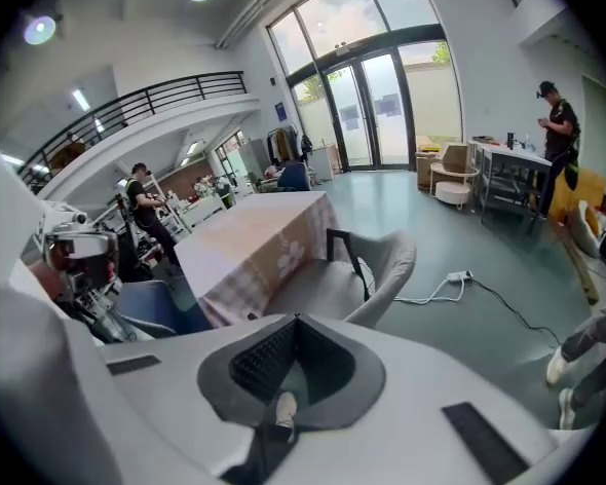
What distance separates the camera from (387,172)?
305.8 centimetres

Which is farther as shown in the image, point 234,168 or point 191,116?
point 234,168

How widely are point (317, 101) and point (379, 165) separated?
220.0cm

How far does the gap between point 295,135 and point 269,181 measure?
132.1cm

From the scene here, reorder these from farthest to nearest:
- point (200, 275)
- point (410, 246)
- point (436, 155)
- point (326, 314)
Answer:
point (436, 155) → point (326, 314) → point (200, 275) → point (410, 246)

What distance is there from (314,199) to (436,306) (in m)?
1.037

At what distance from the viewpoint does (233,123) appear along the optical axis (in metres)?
4.661

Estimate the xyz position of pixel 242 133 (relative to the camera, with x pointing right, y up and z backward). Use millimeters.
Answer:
(-2207, 4037, -4808)

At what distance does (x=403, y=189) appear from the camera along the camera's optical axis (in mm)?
2225

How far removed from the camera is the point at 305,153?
139.75 inches

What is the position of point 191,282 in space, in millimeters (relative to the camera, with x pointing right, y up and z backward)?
(-382, -137, -458)

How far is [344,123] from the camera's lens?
3.047 metres

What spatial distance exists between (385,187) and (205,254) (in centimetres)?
280.4

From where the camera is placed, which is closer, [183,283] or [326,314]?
[326,314]

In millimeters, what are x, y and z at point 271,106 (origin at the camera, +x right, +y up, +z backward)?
(-866, 3808, -3467)

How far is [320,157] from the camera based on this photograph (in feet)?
11.290

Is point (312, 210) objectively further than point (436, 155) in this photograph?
No

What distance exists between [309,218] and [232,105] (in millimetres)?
4595

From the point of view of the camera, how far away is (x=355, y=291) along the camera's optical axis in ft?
2.057

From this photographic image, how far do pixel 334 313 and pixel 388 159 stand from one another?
3692mm

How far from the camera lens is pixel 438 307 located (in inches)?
31.14

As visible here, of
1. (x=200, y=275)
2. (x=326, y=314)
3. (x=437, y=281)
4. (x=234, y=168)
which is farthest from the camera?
(x=234, y=168)

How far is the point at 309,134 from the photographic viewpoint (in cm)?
372.6
